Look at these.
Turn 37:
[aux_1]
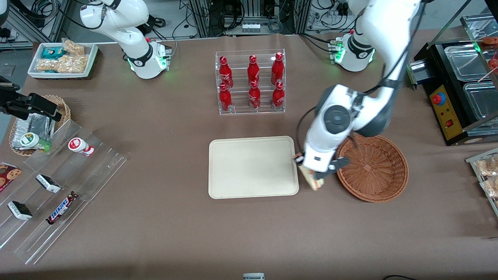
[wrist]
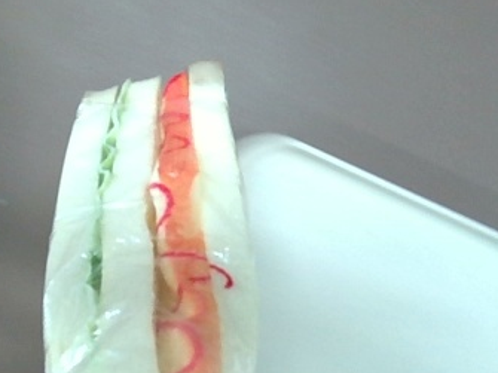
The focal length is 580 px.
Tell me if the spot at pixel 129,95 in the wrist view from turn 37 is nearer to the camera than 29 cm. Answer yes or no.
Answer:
Yes
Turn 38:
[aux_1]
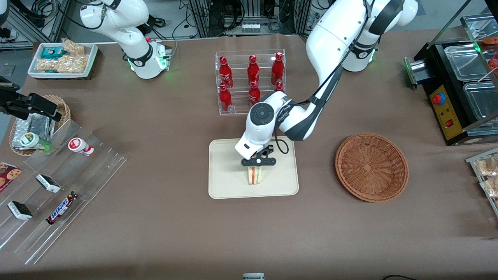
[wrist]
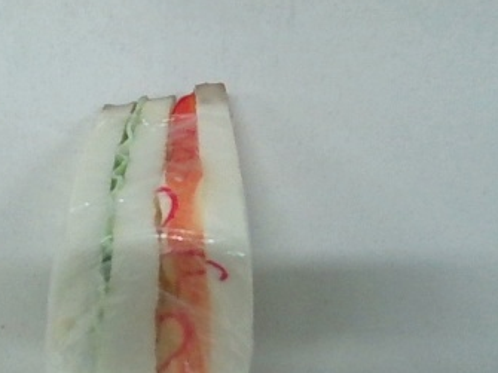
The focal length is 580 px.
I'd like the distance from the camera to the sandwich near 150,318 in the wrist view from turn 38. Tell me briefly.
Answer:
12.2 cm, roughly.
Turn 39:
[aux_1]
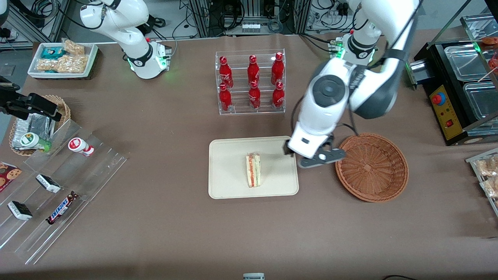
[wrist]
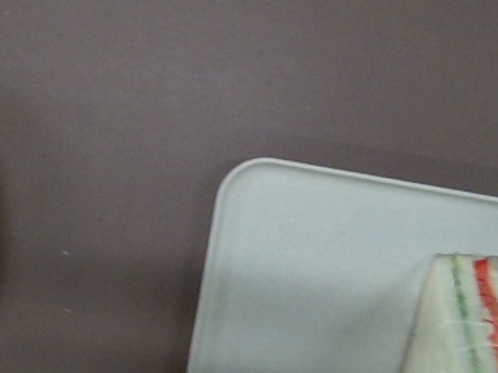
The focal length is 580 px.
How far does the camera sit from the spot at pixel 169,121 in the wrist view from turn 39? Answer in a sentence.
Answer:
It's 41.0 cm away.
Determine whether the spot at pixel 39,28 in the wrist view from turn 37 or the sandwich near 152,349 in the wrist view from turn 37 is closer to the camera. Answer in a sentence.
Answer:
The sandwich near 152,349 in the wrist view from turn 37 is in front.
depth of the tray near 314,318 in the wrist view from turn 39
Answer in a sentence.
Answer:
That's 41.8 cm.
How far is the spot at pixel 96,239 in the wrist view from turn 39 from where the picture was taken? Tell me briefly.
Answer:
Looks like 40.8 cm.
